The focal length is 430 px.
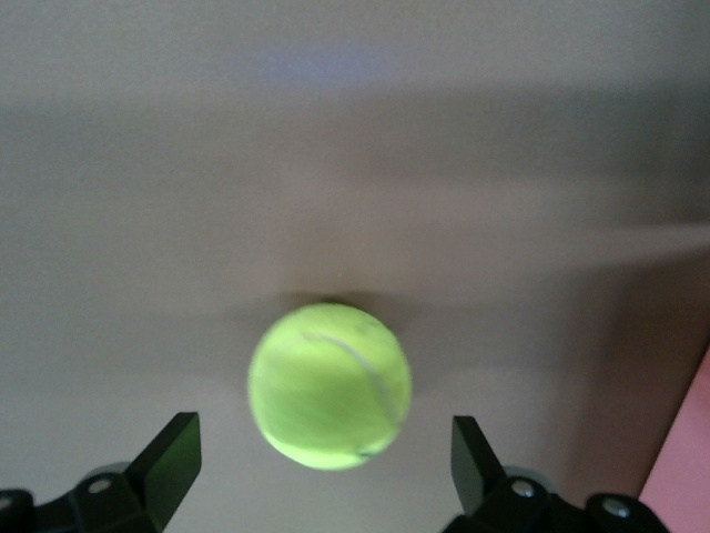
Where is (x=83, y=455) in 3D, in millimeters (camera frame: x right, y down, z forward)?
(-167, 114, 259)

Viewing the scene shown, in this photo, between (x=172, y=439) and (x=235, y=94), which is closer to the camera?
(x=172, y=439)

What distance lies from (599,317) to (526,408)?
0.064m

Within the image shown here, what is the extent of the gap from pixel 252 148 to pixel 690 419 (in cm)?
24.7

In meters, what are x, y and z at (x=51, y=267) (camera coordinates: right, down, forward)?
(-0.140, -0.001, 0.195)

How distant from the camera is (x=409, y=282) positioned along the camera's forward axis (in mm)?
194

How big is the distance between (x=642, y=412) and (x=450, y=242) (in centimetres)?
15.1

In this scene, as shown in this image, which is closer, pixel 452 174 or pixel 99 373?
pixel 452 174

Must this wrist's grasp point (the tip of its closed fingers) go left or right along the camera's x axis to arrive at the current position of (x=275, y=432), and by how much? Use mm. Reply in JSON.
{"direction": "left", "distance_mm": 22}

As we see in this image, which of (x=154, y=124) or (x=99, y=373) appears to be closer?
(x=154, y=124)

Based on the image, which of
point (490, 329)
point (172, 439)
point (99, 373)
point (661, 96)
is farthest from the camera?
point (99, 373)

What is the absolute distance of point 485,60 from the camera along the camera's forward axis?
149 millimetres

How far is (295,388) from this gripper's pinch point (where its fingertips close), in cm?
1.9

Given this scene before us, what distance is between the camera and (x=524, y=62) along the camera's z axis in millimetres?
149

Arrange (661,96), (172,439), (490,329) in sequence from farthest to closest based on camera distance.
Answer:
(490,329), (661,96), (172,439)

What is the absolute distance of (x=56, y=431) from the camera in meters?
0.249

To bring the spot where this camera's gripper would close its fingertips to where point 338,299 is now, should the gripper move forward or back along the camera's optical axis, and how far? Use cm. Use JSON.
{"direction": "forward", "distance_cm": 3.5}

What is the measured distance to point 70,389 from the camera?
0.232 metres

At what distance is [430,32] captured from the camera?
5.73 inches

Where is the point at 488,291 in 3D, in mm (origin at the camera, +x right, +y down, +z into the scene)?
(59, 11, 195)

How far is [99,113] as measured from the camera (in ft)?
0.529

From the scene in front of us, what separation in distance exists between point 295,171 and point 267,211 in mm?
21

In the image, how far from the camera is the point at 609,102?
0.155 meters

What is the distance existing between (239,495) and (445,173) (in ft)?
0.783

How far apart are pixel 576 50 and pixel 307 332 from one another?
5.61 inches

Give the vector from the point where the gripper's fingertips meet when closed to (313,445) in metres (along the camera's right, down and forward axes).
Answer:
(-0.007, 0.011, 0.006)

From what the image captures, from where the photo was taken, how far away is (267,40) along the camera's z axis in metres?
0.148
